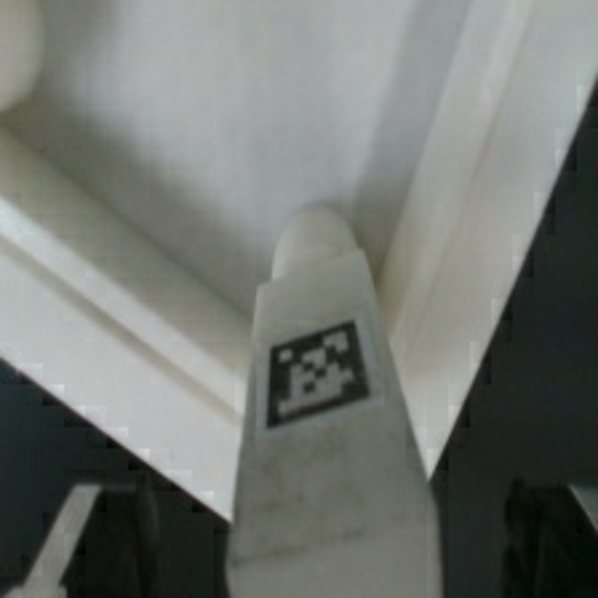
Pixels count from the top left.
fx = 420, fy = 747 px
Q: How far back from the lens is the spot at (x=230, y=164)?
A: Looks like 14.0 cm.
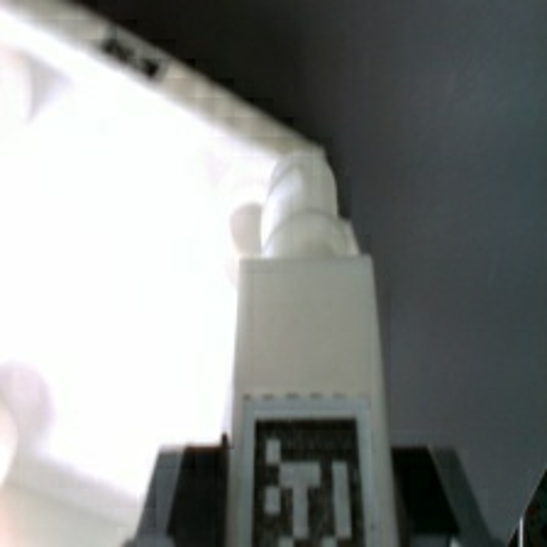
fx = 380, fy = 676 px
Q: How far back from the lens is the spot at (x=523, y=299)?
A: Looks like 19.5 cm.
